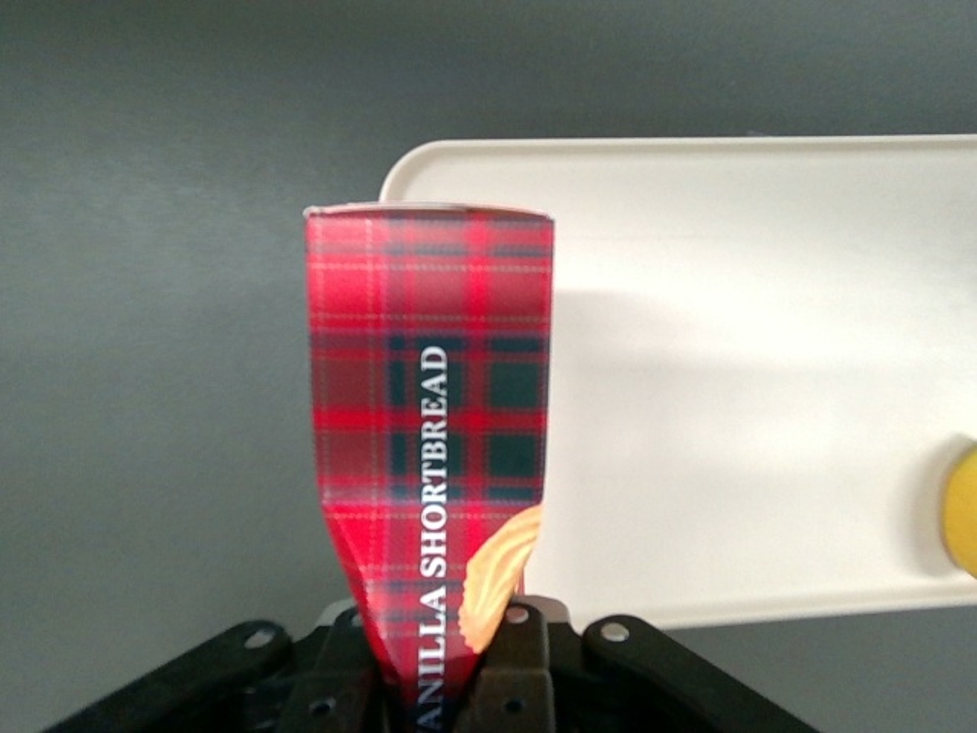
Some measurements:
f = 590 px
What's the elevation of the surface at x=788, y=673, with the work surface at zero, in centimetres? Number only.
0.0

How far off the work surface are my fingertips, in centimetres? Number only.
16.3

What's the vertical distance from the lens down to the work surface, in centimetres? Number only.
31.8

